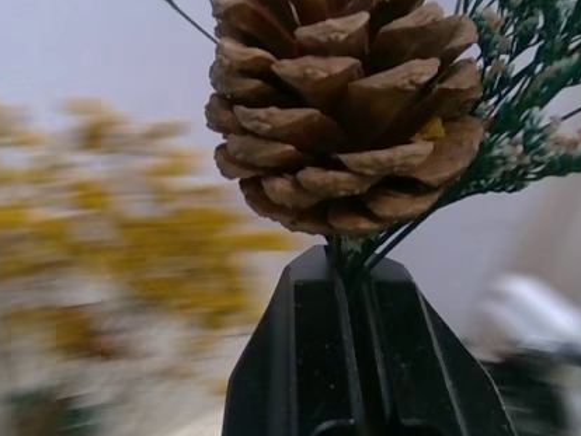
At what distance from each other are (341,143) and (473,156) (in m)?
0.018

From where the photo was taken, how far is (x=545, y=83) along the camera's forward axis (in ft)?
0.273

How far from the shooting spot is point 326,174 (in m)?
0.075

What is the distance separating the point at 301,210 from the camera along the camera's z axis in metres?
0.080

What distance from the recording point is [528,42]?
82mm

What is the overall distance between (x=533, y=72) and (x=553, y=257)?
1.085m

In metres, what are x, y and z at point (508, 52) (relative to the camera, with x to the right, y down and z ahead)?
(0.032, -0.025, 0.083)

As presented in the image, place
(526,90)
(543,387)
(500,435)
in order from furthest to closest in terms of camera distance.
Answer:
(543,387) > (526,90) > (500,435)

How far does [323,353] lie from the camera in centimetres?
6.9

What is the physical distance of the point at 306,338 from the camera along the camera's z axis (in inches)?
2.79

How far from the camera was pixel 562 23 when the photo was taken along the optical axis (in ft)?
0.267

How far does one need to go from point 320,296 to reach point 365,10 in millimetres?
42

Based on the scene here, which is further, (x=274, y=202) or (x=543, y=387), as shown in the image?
(x=543, y=387)

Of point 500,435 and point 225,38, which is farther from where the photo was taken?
point 225,38

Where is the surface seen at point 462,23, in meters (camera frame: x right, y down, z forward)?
(0.024, -0.027, 0.078)

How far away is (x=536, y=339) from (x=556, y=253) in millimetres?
799

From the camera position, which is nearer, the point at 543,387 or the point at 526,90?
the point at 526,90

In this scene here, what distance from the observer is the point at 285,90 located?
8.0 centimetres

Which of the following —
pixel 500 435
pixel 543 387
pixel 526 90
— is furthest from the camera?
pixel 543 387

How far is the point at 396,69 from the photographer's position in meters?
0.075

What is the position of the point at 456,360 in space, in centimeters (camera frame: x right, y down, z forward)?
(2.1, 1.8, 6.9)
